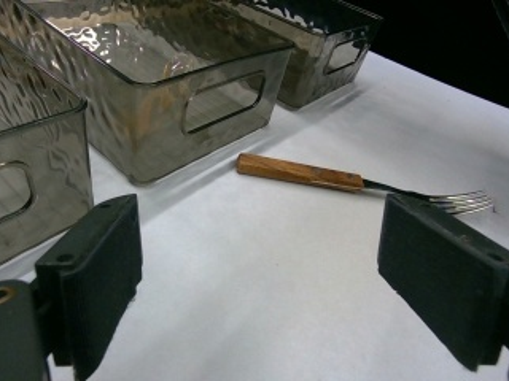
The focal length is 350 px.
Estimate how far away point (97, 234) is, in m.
0.077
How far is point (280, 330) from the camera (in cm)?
18.0
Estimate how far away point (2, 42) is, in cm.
19.6
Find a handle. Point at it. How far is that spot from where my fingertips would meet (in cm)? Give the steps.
Where the fingertips would meet: pixel (263, 213), depth ≈ 11.4 cm
Handle: pixel (255, 165), depth ≈ 26.1 cm
Ahead = object depth - fingertip depth = 26.1 - 11.4 = 14.7 cm
Right of the fingertips ≈ 0.7 cm
Down from the fingertips ≈ -2.6 cm
Straight-line distance = √(ahead² + right² + down²) = √(14.7² + 0.7² + (-2.6)²) = 14.9 cm
